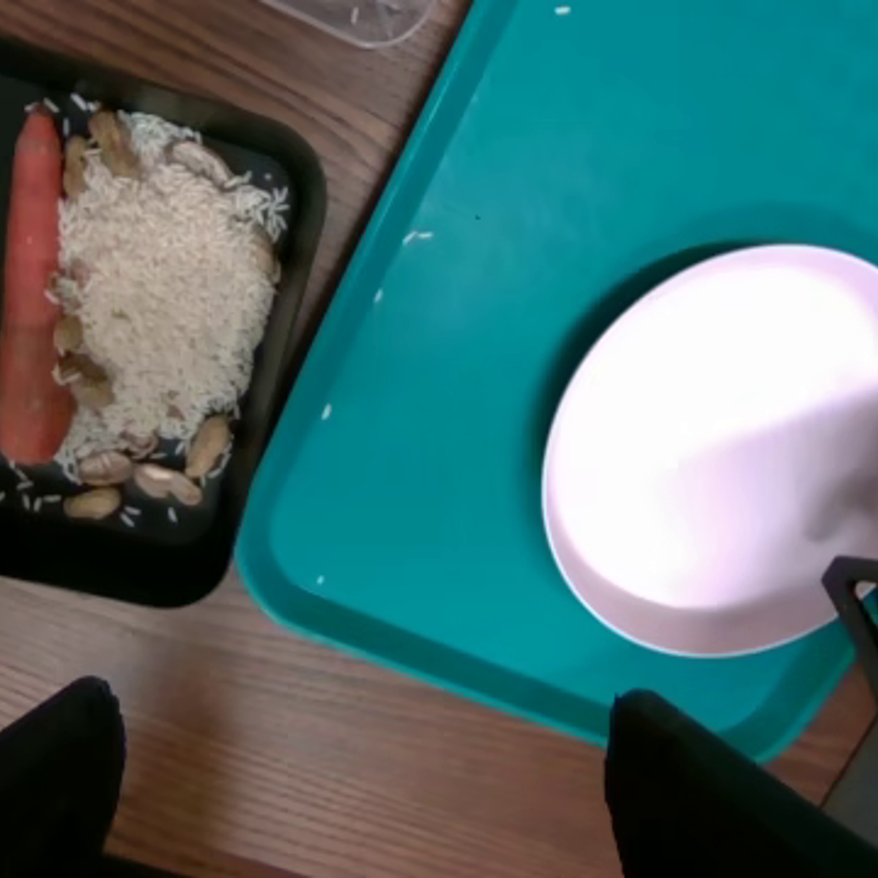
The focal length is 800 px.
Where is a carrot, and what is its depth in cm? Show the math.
Position in the image: (32, 401)
Edges: (34, 113), (34, 462)
Apparent size = 462 - 113 = 349 px
True size ~ 12.5 cm
Depth = focal length * true size / apparent size = 800 * 12.5 / 349 = 28.7 cm
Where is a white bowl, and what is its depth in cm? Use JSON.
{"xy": [752, 430], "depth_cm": 35.2}
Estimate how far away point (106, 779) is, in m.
0.092
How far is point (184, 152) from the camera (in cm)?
29.2
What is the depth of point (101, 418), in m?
0.313
